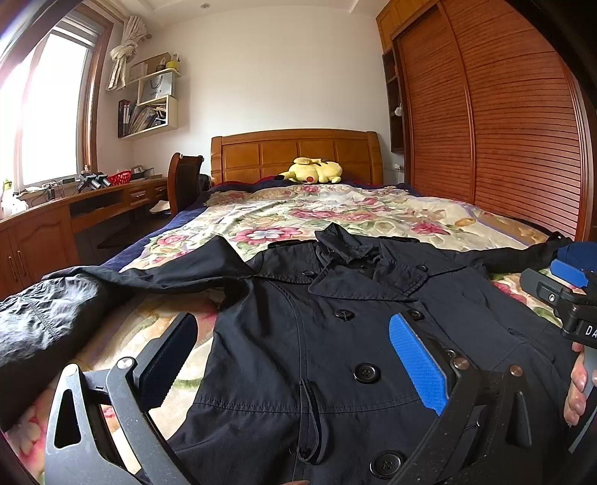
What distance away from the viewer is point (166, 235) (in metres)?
0.714

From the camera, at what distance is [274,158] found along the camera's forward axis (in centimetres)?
172.0

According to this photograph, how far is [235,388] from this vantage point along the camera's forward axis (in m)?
0.176

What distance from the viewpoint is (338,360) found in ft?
0.684

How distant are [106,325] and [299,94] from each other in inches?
79.48

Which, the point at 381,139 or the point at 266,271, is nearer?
the point at 266,271

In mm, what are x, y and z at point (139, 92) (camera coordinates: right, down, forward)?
(-1299, -1349, 1287)

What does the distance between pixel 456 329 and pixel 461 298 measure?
88 mm

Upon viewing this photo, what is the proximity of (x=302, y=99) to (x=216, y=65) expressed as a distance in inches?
33.85

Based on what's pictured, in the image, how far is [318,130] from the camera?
1.705 metres

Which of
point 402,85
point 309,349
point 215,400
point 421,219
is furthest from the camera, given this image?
point 402,85

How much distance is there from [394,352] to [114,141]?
2.224 meters

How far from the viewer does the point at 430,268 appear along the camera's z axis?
37.8 cm

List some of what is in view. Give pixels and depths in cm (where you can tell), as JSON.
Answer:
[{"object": "yellow plush toy", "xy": [313, 171], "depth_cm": 155.9}, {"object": "wooden desk", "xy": [75, 216]}, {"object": "slatted wardrobe", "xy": [504, 131]}, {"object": "wooden headboard", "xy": [295, 153], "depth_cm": 172.2}, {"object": "black double-breasted trench coat", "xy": [336, 336], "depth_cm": 24.4}, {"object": "flowered bedspread", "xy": [336, 213]}]

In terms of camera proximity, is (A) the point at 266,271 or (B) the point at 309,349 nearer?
(B) the point at 309,349

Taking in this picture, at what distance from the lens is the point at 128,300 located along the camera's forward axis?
332 mm

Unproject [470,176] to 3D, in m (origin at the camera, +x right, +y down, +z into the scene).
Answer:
(0.933, -0.388, 0.892)

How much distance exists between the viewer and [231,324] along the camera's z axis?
26.0 centimetres
